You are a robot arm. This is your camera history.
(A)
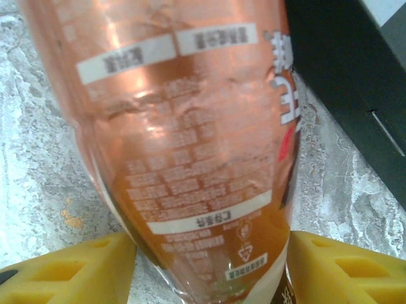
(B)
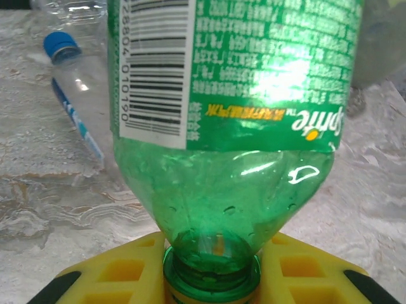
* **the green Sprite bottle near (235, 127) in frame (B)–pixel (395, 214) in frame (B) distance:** 46.2 centimetres
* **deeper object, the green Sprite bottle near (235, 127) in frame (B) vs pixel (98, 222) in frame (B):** Pixel (98, 222) in frame (B)
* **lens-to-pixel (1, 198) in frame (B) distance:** 21.2 centimetres
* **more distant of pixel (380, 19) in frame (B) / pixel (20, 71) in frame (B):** Pixel (380, 19) in frame (B)
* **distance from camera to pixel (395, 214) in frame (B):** 39.5 centimetres
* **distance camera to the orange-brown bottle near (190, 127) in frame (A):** 5.1 centimetres
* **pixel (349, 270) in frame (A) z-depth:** 6.9 centimetres
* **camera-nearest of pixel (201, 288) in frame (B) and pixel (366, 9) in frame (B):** Pixel (201, 288) in frame (B)
